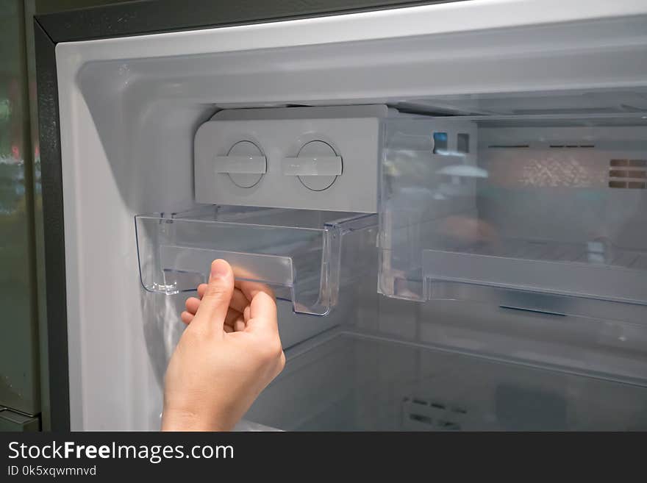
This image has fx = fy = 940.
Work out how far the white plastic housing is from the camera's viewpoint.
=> ~92.3 cm
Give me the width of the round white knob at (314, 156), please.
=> ~4.8 cm
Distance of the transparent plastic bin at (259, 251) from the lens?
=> ~96.6 cm
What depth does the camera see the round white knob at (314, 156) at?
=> ~91.1 cm
